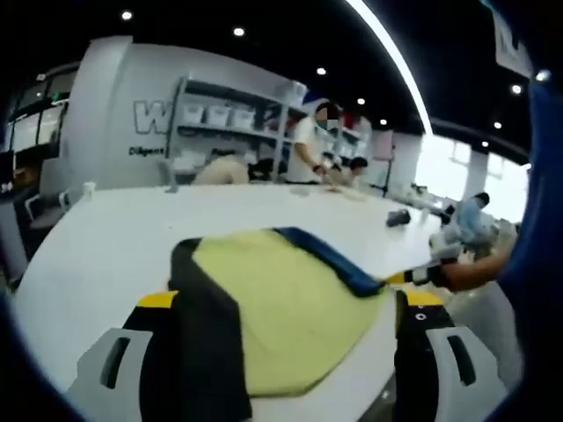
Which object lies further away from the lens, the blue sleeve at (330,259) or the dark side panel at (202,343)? the blue sleeve
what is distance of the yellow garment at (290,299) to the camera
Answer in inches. 12.0 in
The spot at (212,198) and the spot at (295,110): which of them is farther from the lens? the spot at (295,110)
